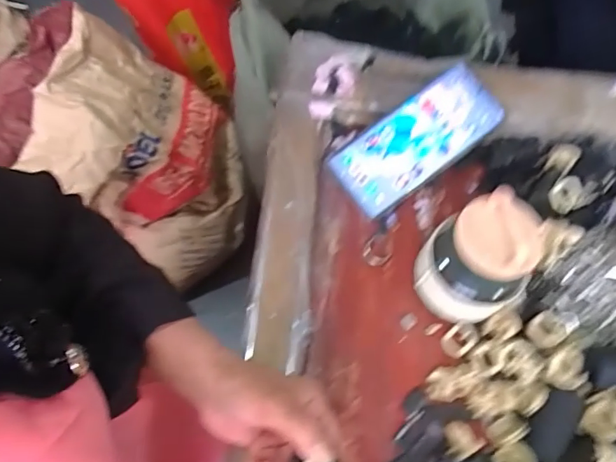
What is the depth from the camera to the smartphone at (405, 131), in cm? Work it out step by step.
Edge pixels: (347, 192), (486, 89)
Physical span across the view: about 16.4 cm
Span in the image = sqrt((486 - 347)^2 + (192 - 89)^2) = 173 px
Focal length: about 490 px
Depth = focal length * physical span / span in the image = 490 * 16.4 / 173 = 46.5 cm
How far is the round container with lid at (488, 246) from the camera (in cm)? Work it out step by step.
Edge pixels: (421, 300), (540, 215)
Physical span across the view: about 11.0 cm
Span in the image = sqrt((540 - 421)^2 + (300 - 215)^2) = 146 px
Depth = focal length * physical span / span in the image = 490 * 11.0 / 146 = 36.9 cm
